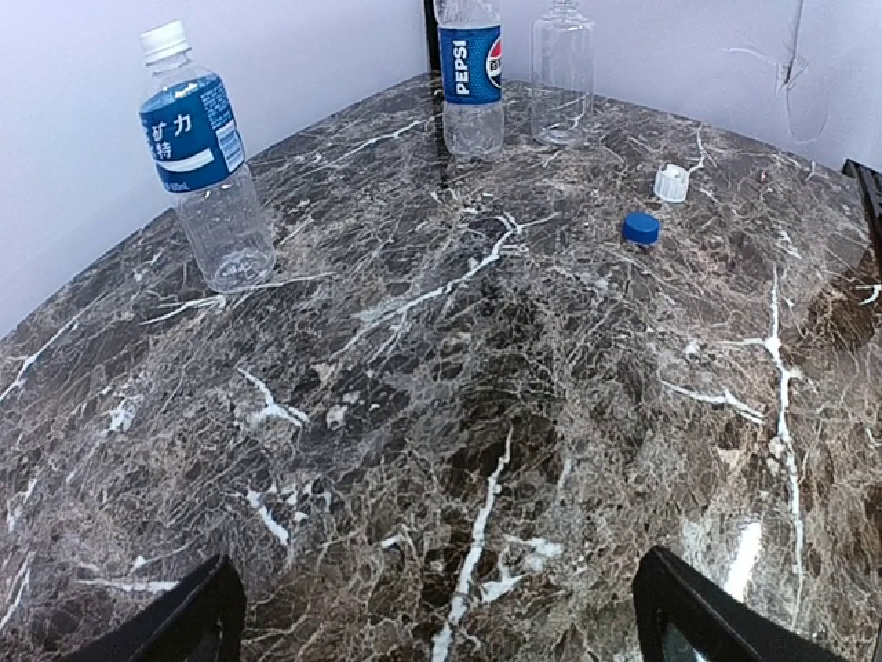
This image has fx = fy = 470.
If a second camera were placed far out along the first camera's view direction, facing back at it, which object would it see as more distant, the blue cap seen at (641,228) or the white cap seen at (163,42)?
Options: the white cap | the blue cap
the white cap

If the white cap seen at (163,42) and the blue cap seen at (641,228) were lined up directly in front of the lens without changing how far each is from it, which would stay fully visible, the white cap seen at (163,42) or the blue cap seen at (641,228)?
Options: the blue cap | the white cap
the white cap

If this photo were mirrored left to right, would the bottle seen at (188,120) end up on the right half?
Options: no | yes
yes

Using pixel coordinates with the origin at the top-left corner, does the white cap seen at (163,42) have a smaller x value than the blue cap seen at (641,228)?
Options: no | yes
yes

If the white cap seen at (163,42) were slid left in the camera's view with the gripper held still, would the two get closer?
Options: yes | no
no

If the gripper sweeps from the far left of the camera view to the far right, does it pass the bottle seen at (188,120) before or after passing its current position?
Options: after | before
before

